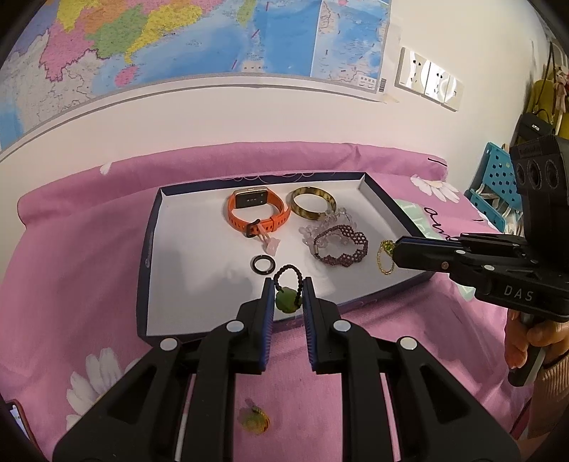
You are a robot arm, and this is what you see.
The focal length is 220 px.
**Question:** Depth estimate for the surface at [439, 303], please. In cm, please. Use a full sentence.
**Answer:** The surface at [439, 303] lies at roughly 19.3 cm from the camera.

**Question:** What's the distance to the green charm at [287, 300] from the camera position (cm)? Use a full sentence.
**Answer:** From where the picture was taken, the green charm at [287, 300] is about 12.0 cm away.

**Question:** Checking: how far is the shallow white box lid at [177, 248] from my camera right now (cm)? Use a full sentence.
**Answer:** The distance from the camera to the shallow white box lid at [177, 248] is 20.7 cm.

**Question:** From the camera's point of view, which is nearer: the surface at [420, 118] or the orange watch at [257, 211]? Use a full sentence.
**Answer:** Between the surface at [420, 118] and the orange watch at [257, 211], the one that comes first in depth is the orange watch at [257, 211].

**Question:** Estimate the distance from the camera to the surface at [320, 201]. In cm, please. Use a full sentence.
**Answer:** The surface at [320, 201] lies at roughly 29.7 cm from the camera.

**Question:** I need to know which is nearer the camera, the surface at [377, 127] or the surface at [261, 111]. Use a full sentence.
**Answer:** Looking at the surface at [377, 127] and the surface at [261, 111], the camera sits closer to the surface at [261, 111].

**Question:** What's the depth of the surface at [473, 263] in this frame (cm)? Use a full sentence.
**Answer:** The camera is separated from the surface at [473, 263] by 9.4 cm.

